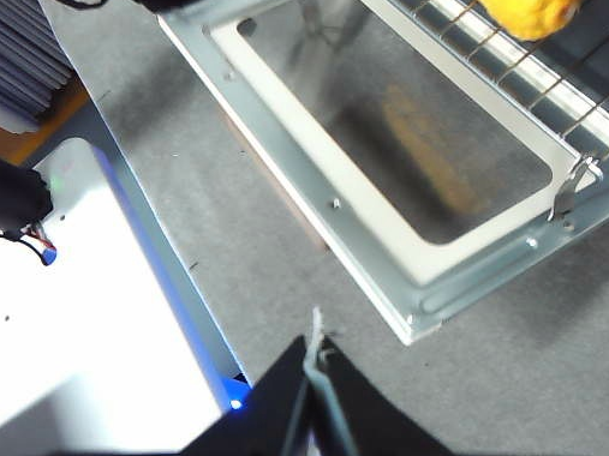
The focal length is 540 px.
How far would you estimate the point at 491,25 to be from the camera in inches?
14.42

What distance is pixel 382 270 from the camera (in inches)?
10.32

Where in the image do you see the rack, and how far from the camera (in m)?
[544,78], 0.351 m

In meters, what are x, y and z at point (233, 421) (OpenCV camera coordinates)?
(-0.011, 0.031, 0.087)

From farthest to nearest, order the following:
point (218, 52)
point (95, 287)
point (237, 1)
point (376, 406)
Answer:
point (95, 287) > point (237, 1) > point (218, 52) > point (376, 406)

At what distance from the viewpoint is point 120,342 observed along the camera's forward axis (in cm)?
44.7

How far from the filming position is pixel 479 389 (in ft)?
1.07

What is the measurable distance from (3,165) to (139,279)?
16.5 cm

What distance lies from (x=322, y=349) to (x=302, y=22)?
0.32 meters

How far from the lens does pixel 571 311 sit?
1.042ft

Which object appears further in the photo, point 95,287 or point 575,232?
point 95,287

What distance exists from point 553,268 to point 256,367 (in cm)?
21.1

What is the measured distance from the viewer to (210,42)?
1.170 ft

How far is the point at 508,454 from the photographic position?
30.9cm

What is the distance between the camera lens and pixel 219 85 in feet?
1.09

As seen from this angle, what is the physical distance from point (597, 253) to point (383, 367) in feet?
0.49

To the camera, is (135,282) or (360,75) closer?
(360,75)

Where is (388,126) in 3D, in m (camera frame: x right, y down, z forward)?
(0.052, -0.062, 0.333)
